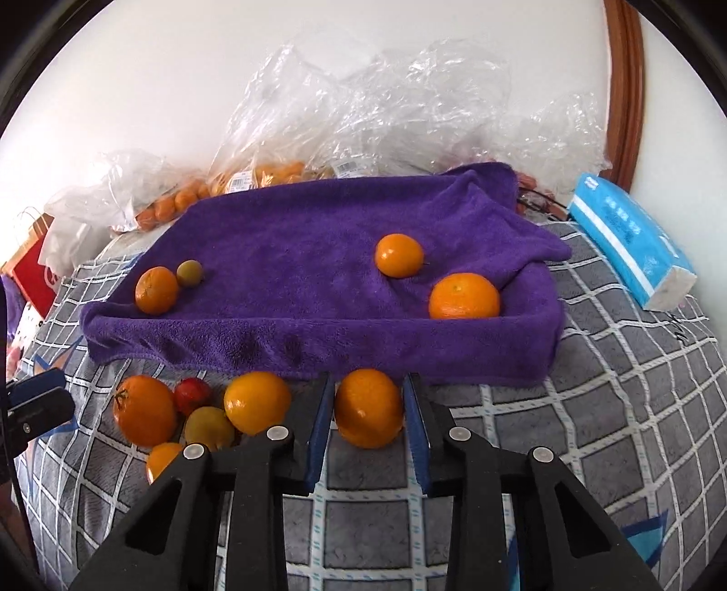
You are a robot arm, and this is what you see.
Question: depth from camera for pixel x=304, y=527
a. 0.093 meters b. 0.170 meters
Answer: a. 0.093 meters

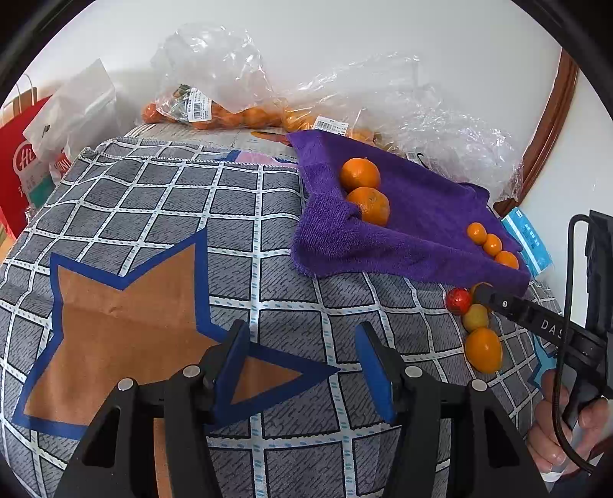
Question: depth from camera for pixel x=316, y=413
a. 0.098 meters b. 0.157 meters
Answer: a. 0.098 meters

